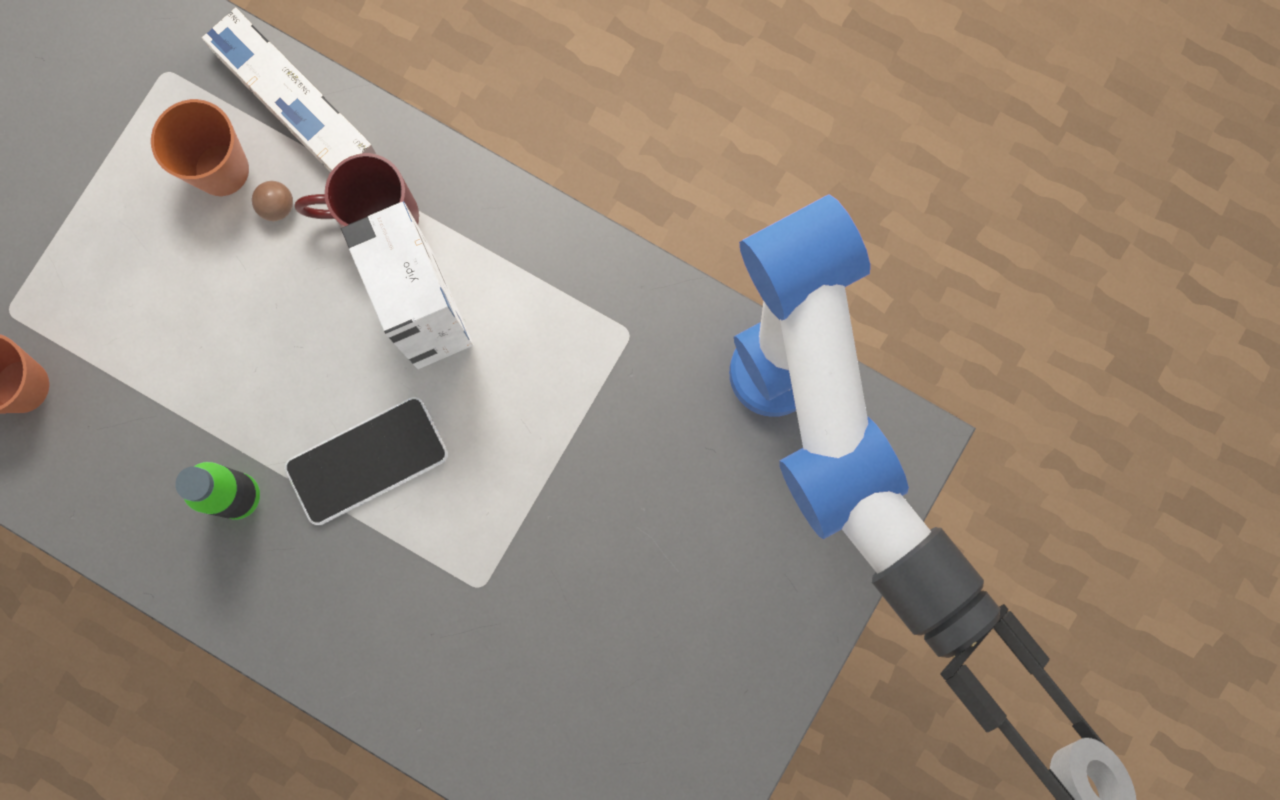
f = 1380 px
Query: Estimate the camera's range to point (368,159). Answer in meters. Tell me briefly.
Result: Point (368,159) is at a depth of 1.32 metres.
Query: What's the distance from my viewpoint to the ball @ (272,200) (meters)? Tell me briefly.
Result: The ball @ (272,200) is at a depth of 1.35 metres.
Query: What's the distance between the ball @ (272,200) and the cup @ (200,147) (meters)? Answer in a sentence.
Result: The estimated distance from the cup @ (200,147) to the ball @ (272,200) is 0.10 metres.
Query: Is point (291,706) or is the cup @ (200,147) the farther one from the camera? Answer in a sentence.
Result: Between point (291,706) and the cup @ (200,147), the one lying at greater depth is point (291,706).
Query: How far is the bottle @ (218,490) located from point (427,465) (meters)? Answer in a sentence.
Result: The distance of the bottle @ (218,490) from point (427,465) is about 0.20 metres.
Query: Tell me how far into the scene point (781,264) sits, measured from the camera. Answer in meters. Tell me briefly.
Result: The photo places point (781,264) at a depth of 0.97 metres.
